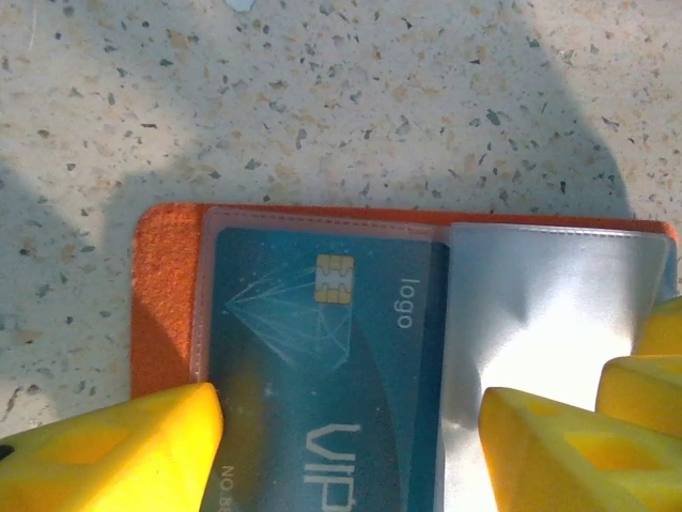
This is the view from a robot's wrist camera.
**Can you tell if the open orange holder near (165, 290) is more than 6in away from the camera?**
no

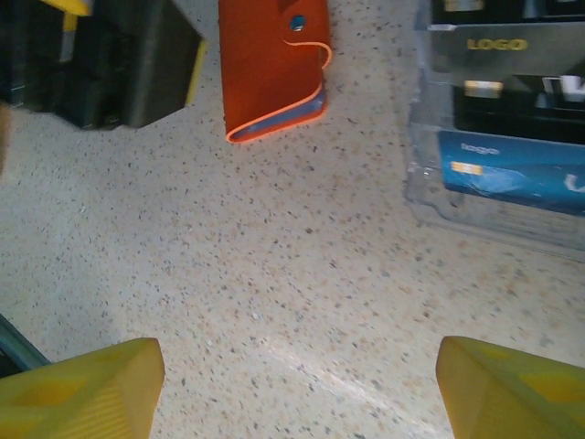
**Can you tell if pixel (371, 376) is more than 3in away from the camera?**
yes

